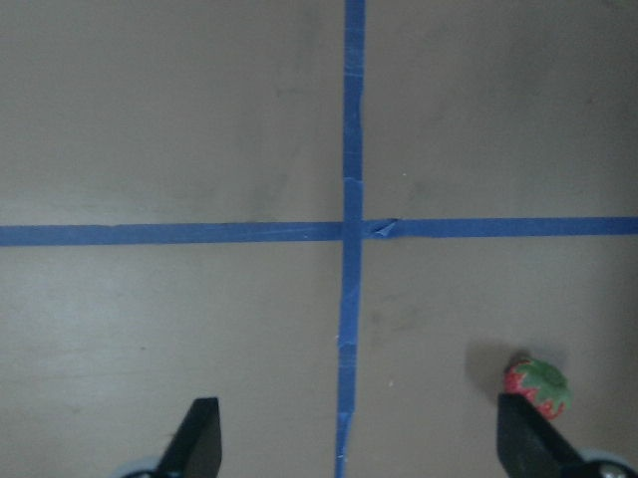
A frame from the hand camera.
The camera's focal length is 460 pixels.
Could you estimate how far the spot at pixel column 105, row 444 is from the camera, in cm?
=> approx. 24.1 cm
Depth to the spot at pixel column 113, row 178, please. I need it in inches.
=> approx. 8.6 in
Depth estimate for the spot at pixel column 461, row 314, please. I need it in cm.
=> approx. 25.0 cm
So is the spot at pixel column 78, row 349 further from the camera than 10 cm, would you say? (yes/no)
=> yes
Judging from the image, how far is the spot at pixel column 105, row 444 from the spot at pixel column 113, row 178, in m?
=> approx. 0.139 m
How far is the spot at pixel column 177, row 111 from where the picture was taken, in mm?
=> approx. 217 mm
